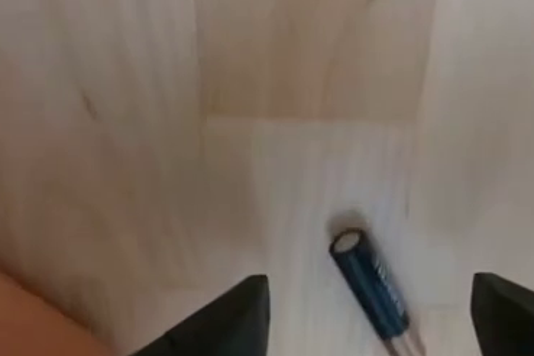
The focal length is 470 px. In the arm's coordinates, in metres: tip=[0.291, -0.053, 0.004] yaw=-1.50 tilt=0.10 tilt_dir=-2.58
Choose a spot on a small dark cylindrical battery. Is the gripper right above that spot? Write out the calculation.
Small dark cylindrical battery: pixel (375, 297)
Going straight down, the gripper lands at: (368, 285)
Gap right in the picture ~ 0.002 m
Gap up in the picture ~ -0.003 m
Picture right, in the arm's axes = (cos(yaw), sin(yaw)) = (cos(-1.50), sin(-1.50)) = (0.071, -0.997)
Picture up, in the arm's axes = (-sin(yaw), cos(yaw)) = (0.997, 0.071)
Move = gap right * picture right + gap up * picture up = 0.002 * (0.071, -0.997) + (-0.003) * (0.997, 0.071) = (-0.003, -0.002) m
Goal = tip + move = (0.291, -0.053) + (-0.003, -0.002) = (0.288, -0.055) m
Distance to move = sqrt((-0.003)**2 + (-0.002)**2) = 0.004 m
Lined up (within 0.02 m)? 0.004 < 0.02, so yes
